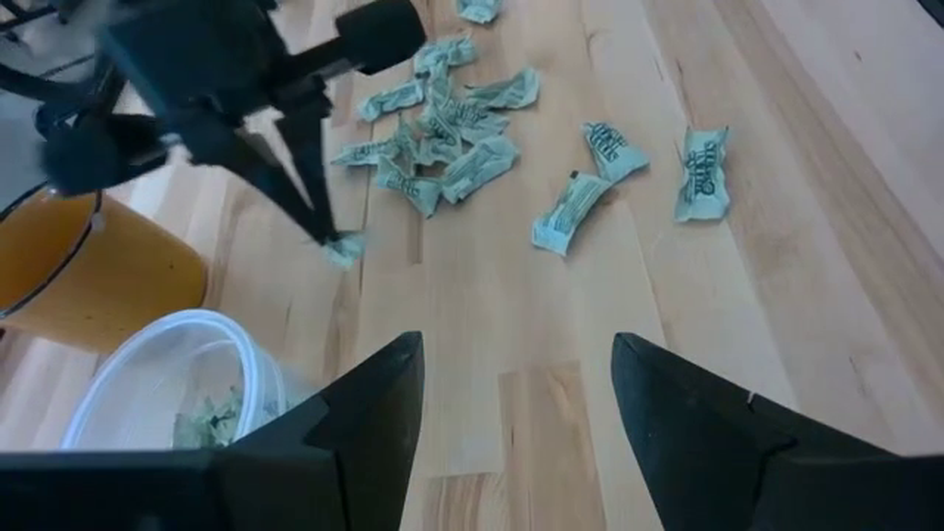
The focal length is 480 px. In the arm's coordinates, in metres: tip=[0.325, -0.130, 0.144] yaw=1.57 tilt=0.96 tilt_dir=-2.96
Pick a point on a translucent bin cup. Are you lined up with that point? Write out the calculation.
Translucent bin cup: pixel (192, 359)
Where the gripper would land if lowered straight down: (575, 472)
Offset right in the picture ≈ -0.182 m
Offset up in the picture ≈ 0.053 m
Picture right, in the arm's axes = (cos(yaw), sin(yaw)) = (cos(1.57), sin(1.57)) = (0.001, 1.000)
Picture up, in the arm's axes = (-sin(yaw), cos(yaw)) = (-1.000, 0.001)
Move = offset right · picture right + offset up · picture up = -0.182 · (0.001, 1.000) + 0.053 · (-1.000, 0.001) = (-0.053, -0.182) m
Target = tip + move = (0.325, -0.130) + (-0.053, -0.182) = (0.272, -0.312) m
Length of the move = √((-0.053)² + (-0.182)²) = 0.190 m
Lined up (within 0.02 m)? 0.190 ≥ 0.02, so no
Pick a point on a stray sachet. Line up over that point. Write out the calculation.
Stray sachet: pixel (702, 204)
Where the gripper would land if lowered straight down: (575, 472)
Offset right in the picture ≈ 0.086 m
Offset up in the picture ≈ 0.128 m
Picture right, in the arm's axes = (cos(yaw), sin(yaw)) = (cos(1.57), sin(1.57)) = (0.001, 1.000)
Picture up, in the arm's axes = (-sin(yaw), cos(yaw)) = (-1.000, 0.001)
Move = offset right · picture right + offset up · picture up = 0.086 · (0.001, 1.000) + 0.128 · (-1.000, 0.001) = (-0.128, 0.086) m
Target = tip + move = (0.325, -0.130) + (-0.128, 0.086) = (0.197, -0.044) m
Length of the move = √((-0.128)² + 0.086²) = 0.154 m
Lined up before the move (within 0.02 m)? 0.154 ≥ 0.02, so no
